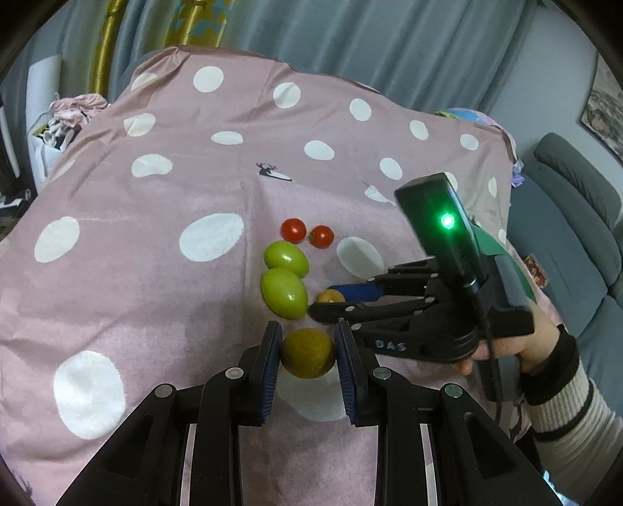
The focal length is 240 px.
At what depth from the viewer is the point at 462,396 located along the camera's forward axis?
5.9 centimetres

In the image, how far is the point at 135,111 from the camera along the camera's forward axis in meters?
0.32

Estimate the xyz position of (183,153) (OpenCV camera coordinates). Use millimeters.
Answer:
(-216, -193, 339)

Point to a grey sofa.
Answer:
(565, 218)

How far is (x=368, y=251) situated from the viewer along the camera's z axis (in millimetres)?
322

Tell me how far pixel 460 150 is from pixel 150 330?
0.85 meters

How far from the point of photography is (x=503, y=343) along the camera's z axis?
10.4 cm

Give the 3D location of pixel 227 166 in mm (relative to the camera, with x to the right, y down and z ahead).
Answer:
(-134, -163, 351)

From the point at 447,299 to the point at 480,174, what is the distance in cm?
69.0

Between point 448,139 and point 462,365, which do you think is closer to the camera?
point 462,365

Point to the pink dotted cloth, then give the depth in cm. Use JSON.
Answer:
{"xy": [156, 202], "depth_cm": 24.2}

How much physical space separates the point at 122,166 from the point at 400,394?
1.368 feet

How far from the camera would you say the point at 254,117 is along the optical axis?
460 mm

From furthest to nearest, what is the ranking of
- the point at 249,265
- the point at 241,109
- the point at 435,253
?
the point at 241,109 > the point at 249,265 > the point at 435,253

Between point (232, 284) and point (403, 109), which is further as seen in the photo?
point (403, 109)

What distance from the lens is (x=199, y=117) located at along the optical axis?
16.08 inches

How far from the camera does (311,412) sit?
0.14 meters

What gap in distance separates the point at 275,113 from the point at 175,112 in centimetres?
22.8

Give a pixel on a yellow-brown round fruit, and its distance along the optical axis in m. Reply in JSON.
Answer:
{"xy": [308, 354], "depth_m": 0.101}

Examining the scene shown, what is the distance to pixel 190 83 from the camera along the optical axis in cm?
36.9
